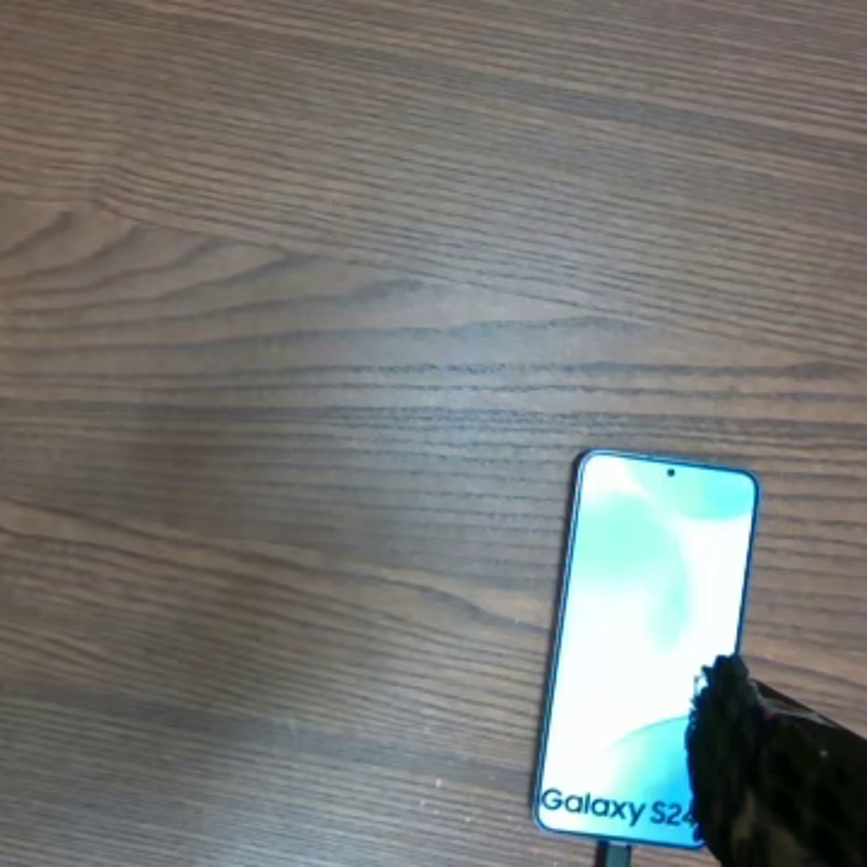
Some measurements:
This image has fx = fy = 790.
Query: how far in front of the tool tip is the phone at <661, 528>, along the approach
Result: 0.199 metres
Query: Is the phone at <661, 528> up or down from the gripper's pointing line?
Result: down
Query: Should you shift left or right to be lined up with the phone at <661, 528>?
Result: right
